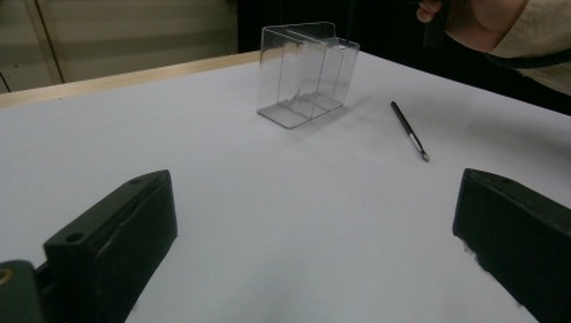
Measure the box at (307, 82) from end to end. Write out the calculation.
Actual size ≈ 12.4 cm
Edge pixels: (307, 23), (307, 121)
Size in pixels = 121 − 23 = 98 px
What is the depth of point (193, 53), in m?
1.706
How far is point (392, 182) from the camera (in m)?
0.286
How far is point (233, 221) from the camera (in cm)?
21.8
